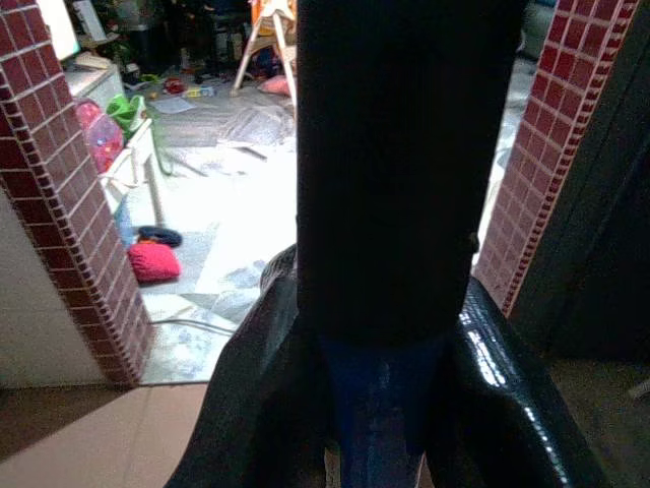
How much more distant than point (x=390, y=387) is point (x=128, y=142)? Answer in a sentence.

From the camera, point (x=128, y=142) is more distant than point (x=390, y=387) by 105.6 cm.

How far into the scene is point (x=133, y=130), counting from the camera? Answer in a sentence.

Relative to the camera, point (x=133, y=130) sits at a depth of 115.9 cm.

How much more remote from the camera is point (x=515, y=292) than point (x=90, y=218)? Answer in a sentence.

Taking point (x=90, y=218) as the reference, point (x=515, y=292) is farther away by 14.2 cm.

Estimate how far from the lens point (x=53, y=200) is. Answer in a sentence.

In camera coordinates, point (x=53, y=200) has a depth of 67.3 cm.

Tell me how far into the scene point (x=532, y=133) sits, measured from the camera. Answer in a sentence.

Point (x=532, y=133) appears at a camera distance of 82.1 cm.

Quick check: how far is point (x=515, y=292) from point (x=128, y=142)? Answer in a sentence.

The vector from point (x=515, y=292) to point (x=128, y=142) has a length of 104.6 cm.

